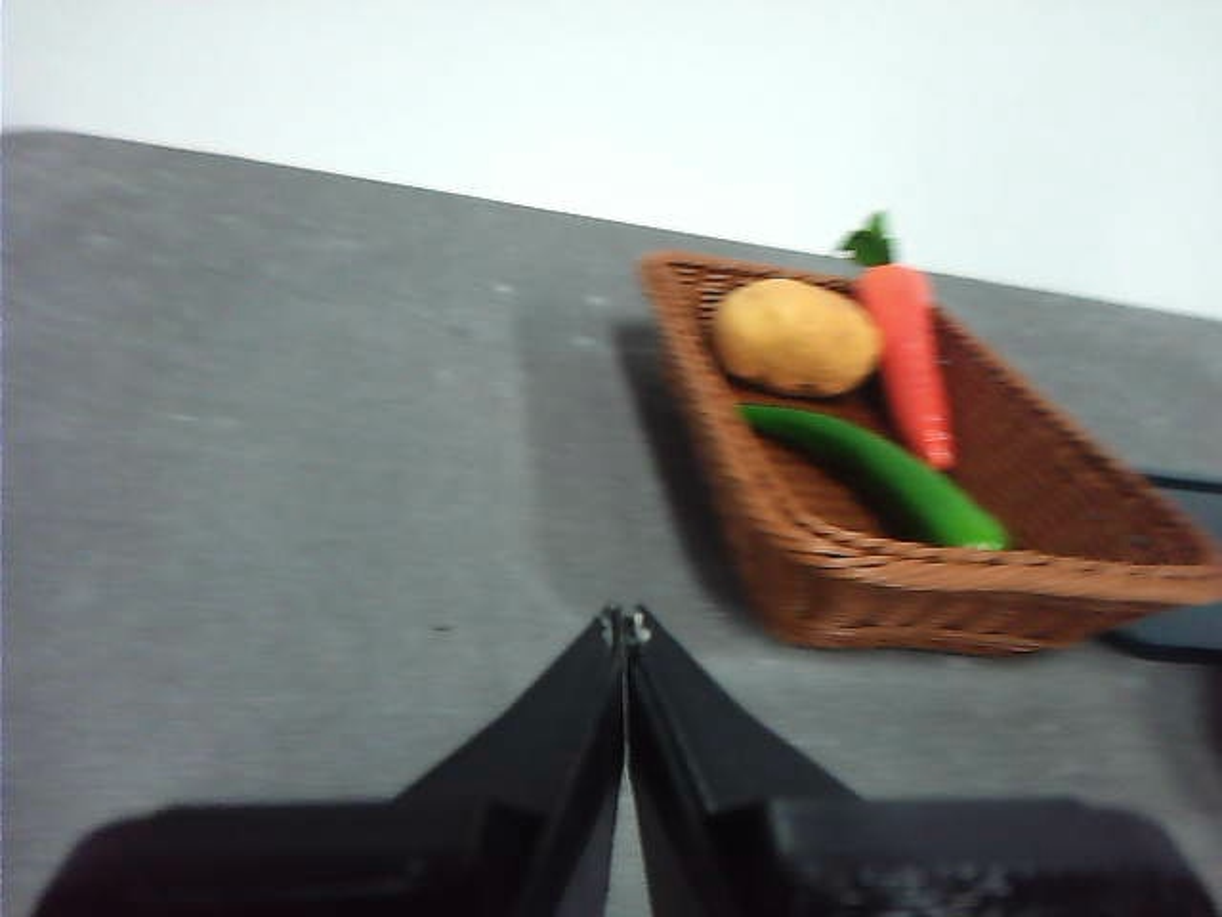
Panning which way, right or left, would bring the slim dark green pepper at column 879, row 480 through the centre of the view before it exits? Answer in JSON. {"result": "right"}
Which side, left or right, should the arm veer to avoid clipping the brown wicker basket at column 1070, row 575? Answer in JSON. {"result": "left"}
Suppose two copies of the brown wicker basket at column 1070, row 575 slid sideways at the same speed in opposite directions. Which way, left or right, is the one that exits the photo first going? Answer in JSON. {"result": "right"}
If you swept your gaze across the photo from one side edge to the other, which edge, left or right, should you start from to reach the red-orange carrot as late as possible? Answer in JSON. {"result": "left"}
